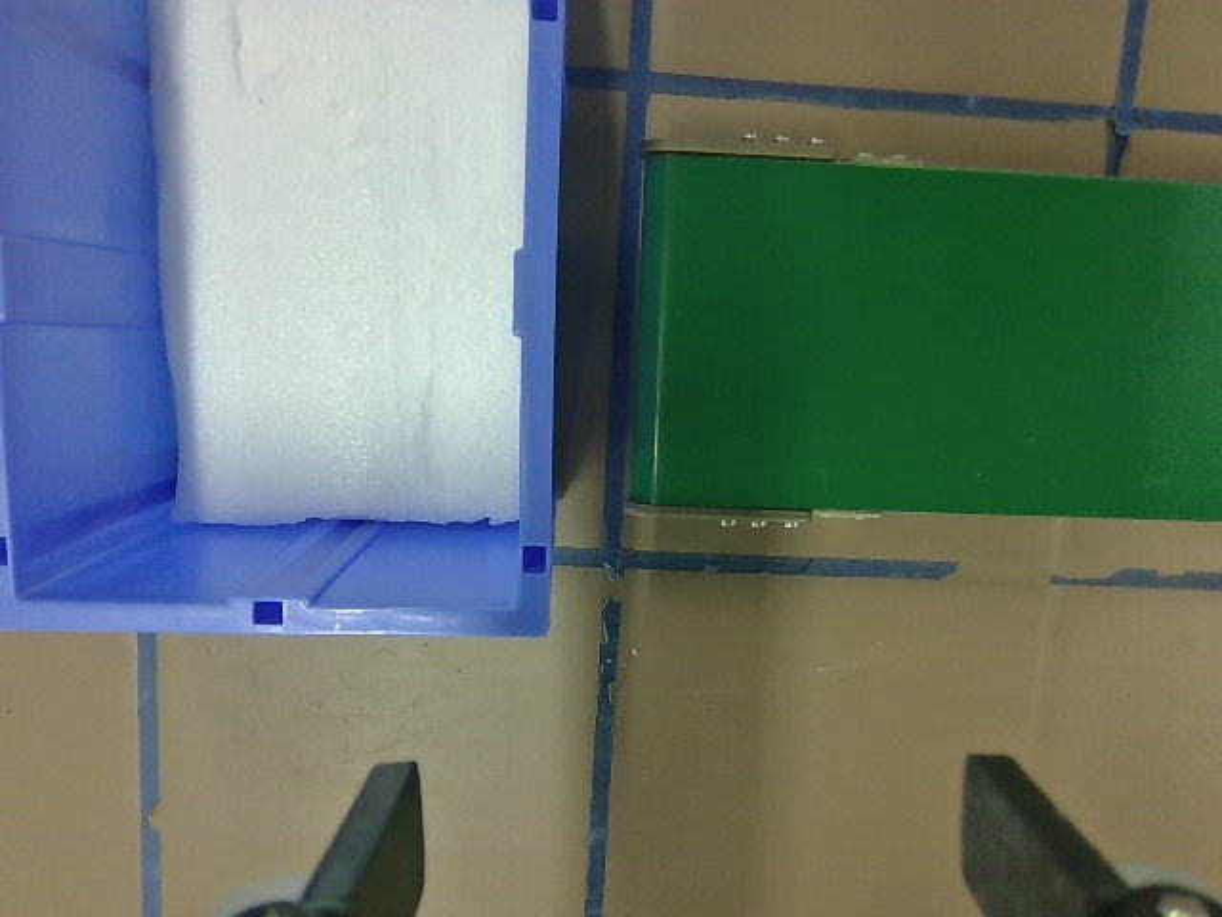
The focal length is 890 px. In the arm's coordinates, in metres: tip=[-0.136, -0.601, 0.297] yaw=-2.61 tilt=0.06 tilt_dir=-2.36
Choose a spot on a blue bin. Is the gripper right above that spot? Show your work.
Blue bin: pixel (96, 554)
Spot straight below the gripper: (611, 515)
Error right in the picture ≈ -0.214 m
Error up in the picture ≈ 0.004 m
Picture right, in the arm's axes = (cos(yaw), sin(yaw)) = (cos(-2.61), sin(-2.61)) = (-0.862, -0.507)
Picture up, in the arm's axes = (-sin(yaw), cos(yaw)) = (0.507, -0.862)
Move = error right × picture right + error up × picture up = -0.214 × (-0.862, -0.507) + 0.004 × (0.507, -0.862) = (0.186, 0.105) m
New position = tip + move = (-0.136, -0.601) + (0.186, 0.105) = (0.050, -0.496) m
Distance to move = √(0.186² + 0.105²) = 0.214 m
Lined up (within 0.02 m)? 0.214 ≥ 0.02, so no
